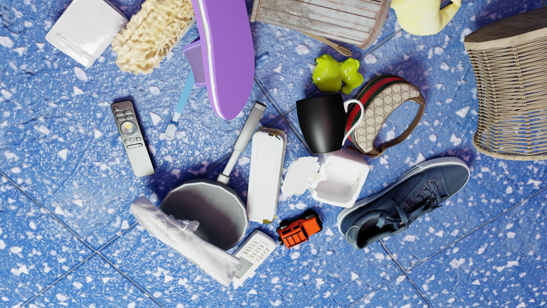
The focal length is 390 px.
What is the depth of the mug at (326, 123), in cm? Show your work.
Edges: (296, 112), (364, 112)
Actual size parallel to the image plane ≈ 12.2 cm
Apparent size = 364 − 296 = 68 px
Distance = focal length × actual size ÷ apparent size = 390 × 12.2 ÷ 68 = 70.0 cm
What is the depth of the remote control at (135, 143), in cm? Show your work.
Edges: (120, 101), (145, 176)
Actual size parallel to the image plane ≈ 14.8 cm
Apparent size = √((145 − 120)² + (176 − 101)²) = 79 px
Distance = focal length × actual size ÷ apparent size = 390 × 14.8 ÷ 79 = 73.1 cm
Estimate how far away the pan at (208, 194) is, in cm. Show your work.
Edges: (265, 105), (163, 212)
Actual size parallel to the image plane ≈ 28.7 cm
Apparent size = √((265 − 163)² + (212 − 105)²) = 148 px
Distance = focal length × actual size ÷ apparent size = 390 × 28.7 ÷ 148 = 75.6 cm
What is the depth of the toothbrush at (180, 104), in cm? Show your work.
Edges: (193, 73), (167, 139)
Actual size parallel to the image plane ≈ 13.0 cm
Apparent size = √((193 − 167)² + (139 − 73)²) = 71 px
Distance = focal length × actual size ÷ apparent size = 390 × 13.0 ÷ 71 = 71.4 cm
